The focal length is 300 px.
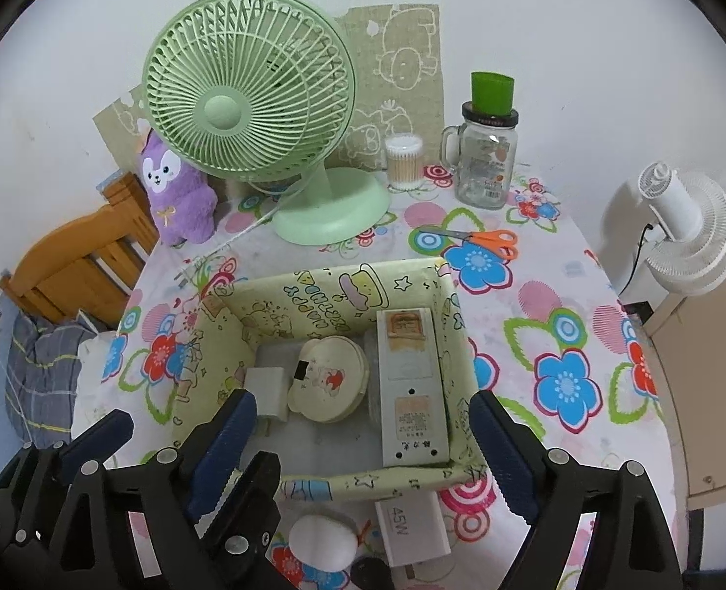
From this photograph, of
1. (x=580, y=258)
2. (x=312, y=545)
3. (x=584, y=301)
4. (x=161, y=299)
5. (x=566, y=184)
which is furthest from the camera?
(x=566, y=184)

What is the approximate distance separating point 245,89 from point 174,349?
30.2cm

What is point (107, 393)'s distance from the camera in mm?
290

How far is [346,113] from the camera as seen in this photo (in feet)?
0.762

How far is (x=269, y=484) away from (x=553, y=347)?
27.5cm

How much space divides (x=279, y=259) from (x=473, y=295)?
0.242 meters

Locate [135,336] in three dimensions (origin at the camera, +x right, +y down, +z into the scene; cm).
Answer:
(-32.9, 5.4, 34.4)

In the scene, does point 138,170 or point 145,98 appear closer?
point 145,98

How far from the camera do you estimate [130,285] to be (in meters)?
0.618

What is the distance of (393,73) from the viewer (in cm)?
35.4

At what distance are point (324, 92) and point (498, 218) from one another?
0.279 metres

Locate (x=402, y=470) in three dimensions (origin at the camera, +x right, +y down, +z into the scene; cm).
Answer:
(2.1, 9.3, 14.0)

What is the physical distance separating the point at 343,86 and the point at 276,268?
0.235 metres

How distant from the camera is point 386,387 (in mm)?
199

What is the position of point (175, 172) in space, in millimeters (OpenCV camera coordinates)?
(-279, -188, 360)

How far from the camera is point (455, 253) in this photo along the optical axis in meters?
0.342

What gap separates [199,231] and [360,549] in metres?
0.471

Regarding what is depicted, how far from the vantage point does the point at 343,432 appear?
23.2cm

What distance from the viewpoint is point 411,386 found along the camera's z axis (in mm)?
198

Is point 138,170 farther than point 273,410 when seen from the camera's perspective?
Yes

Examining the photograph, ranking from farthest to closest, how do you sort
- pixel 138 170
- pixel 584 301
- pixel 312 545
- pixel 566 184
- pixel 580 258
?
pixel 566 184 > pixel 138 170 > pixel 580 258 > pixel 584 301 > pixel 312 545

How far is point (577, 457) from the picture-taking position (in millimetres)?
185
